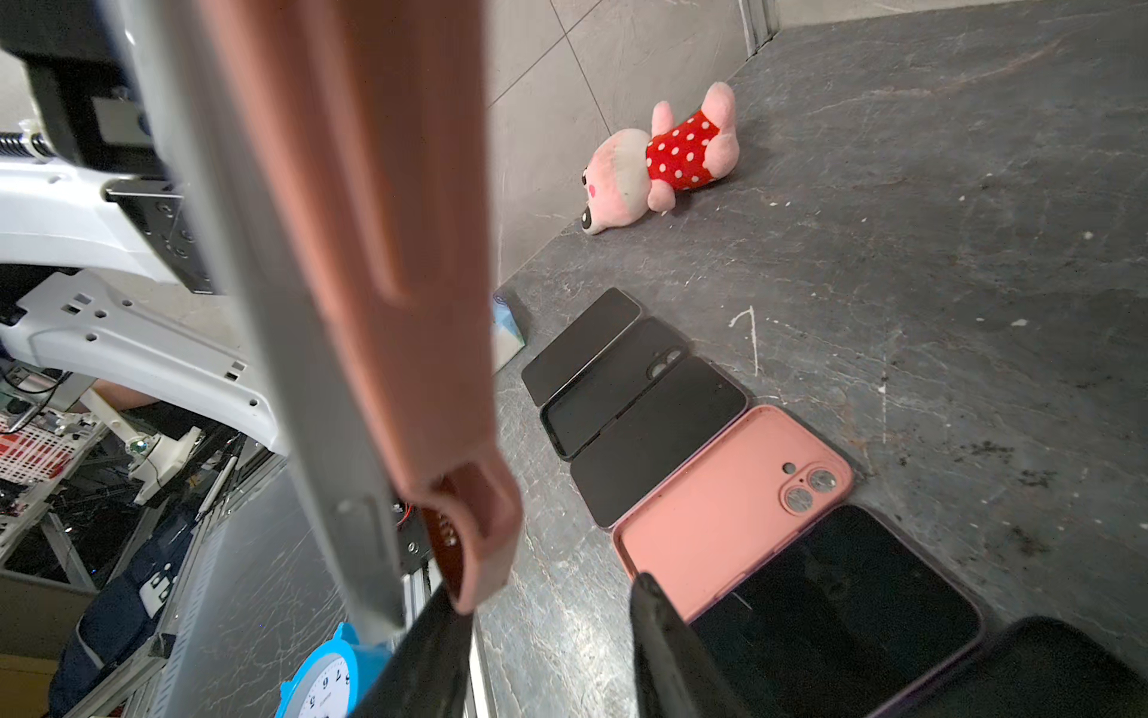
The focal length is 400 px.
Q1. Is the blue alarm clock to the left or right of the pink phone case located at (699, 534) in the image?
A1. left

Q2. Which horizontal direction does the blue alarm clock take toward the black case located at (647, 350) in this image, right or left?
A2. right

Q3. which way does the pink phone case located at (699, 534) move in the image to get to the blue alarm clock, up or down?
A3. down

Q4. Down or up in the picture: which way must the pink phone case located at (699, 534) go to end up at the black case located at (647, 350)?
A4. up

